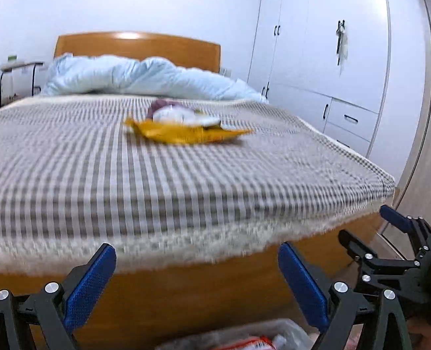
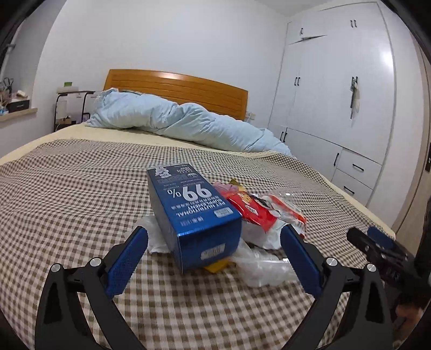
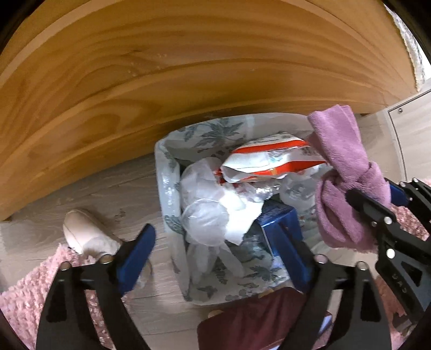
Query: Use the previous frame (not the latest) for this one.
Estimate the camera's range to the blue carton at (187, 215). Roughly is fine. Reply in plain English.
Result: About 13 cm from the camera.
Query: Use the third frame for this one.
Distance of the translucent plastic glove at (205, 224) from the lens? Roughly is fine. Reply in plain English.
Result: It's roughly 19 cm from the lens.
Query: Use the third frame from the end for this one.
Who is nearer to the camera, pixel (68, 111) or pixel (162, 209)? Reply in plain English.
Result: That would be pixel (162, 209).
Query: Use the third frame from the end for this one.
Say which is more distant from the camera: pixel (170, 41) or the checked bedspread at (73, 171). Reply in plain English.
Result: Pixel (170, 41) is further away.
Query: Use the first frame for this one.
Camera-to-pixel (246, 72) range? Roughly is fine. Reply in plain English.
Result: Estimated at 227 cm.
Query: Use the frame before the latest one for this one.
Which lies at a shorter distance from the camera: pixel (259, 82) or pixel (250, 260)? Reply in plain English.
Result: The closer one is pixel (250, 260).
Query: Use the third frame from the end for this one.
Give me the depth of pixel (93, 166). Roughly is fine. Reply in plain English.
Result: About 19 cm from the camera.
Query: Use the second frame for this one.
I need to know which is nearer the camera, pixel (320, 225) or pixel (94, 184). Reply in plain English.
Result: Pixel (94, 184) is closest.
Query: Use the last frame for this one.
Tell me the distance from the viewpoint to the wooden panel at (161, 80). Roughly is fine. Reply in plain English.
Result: It's roughly 11 cm from the lens.
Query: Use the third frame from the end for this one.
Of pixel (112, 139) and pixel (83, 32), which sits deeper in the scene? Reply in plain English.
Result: Pixel (83, 32) is further away.
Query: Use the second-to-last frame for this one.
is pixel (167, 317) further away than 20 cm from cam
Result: No.
